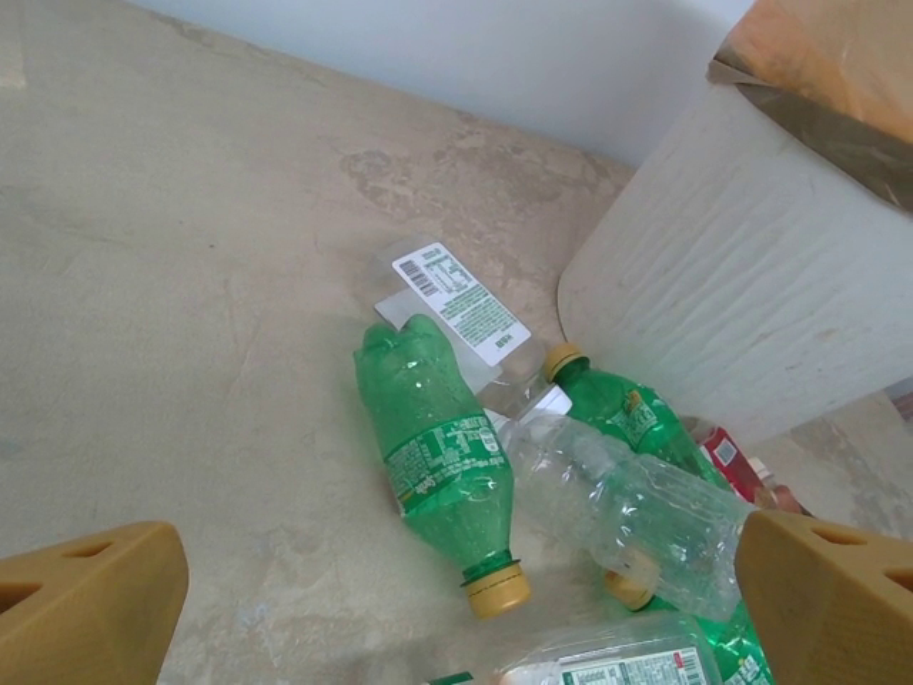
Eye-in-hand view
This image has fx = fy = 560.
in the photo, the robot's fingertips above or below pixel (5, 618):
above
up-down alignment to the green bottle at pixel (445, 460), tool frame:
down by 3.9 inches
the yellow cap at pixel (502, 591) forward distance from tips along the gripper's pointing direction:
4.4 inches
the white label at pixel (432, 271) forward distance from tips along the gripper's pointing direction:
11.1 inches
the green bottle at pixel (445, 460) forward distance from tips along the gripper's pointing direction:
5.8 inches
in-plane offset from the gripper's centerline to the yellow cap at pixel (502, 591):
right by 0.9 inches, then down by 5.8 inches
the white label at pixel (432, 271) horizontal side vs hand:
left
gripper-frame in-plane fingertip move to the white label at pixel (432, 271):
left by 0.6 inches, then down by 2.0 inches
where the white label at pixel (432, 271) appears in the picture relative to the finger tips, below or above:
above
